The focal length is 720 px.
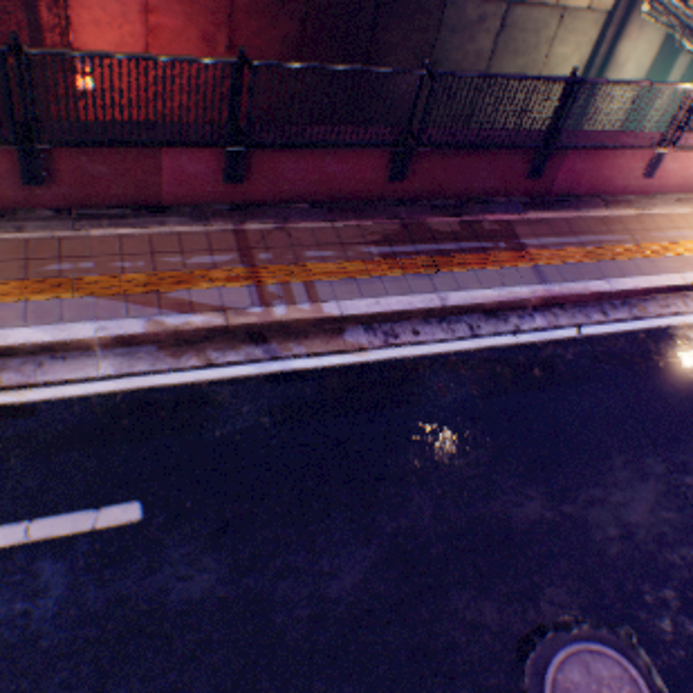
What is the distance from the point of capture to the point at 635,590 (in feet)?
24.0

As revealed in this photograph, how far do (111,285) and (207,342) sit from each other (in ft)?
4.21

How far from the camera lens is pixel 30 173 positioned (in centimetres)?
858

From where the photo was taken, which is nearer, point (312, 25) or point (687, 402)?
point (687, 402)

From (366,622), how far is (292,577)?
78 centimetres

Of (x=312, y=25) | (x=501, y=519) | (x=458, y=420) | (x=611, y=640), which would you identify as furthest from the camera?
(x=312, y=25)

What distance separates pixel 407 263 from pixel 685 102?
5.23 m

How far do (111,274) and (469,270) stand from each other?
4.61 metres

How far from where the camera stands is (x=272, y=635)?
6.54 meters

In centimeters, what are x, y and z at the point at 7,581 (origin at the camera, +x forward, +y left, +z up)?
(652, 277, -192)

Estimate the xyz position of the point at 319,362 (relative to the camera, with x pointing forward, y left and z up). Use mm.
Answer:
(8584, 268, -143)

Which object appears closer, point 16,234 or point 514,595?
point 514,595

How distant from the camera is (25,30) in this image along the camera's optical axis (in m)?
17.5

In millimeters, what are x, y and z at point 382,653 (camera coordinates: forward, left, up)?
(6571, -360, -2652)

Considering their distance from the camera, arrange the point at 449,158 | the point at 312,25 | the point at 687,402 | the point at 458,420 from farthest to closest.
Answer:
the point at 312,25, the point at 449,158, the point at 687,402, the point at 458,420

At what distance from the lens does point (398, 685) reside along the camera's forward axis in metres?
6.42

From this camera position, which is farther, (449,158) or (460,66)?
(460,66)

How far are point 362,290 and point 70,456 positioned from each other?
383 centimetres

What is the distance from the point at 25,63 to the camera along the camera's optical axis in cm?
743

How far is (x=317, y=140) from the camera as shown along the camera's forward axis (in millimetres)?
9082

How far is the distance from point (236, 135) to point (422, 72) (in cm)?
246

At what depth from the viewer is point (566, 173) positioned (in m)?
11.0

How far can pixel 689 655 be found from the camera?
6966 mm
